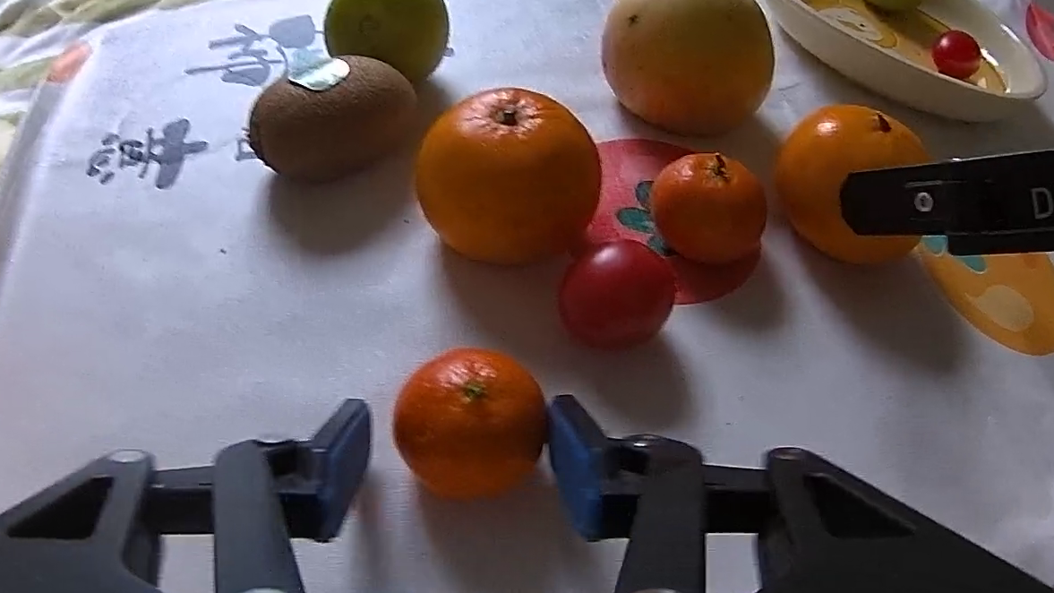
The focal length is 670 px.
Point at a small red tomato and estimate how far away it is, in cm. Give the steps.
Position in the image: (618, 290)
Edges: (558, 294), (675, 294)
Apparent span = 675 − 558 = 117 px
True span ≈ 3.3 cm
Distance = focal length × true span / apparent span = 670 × 3.3 / 117 = 18.9 cm
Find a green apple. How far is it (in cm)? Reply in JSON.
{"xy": [389, 15], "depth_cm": 25.1}
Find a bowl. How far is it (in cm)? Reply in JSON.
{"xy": [882, 52], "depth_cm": 25.0}
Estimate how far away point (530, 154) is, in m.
0.184
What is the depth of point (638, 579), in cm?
6.7
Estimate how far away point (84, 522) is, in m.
0.082
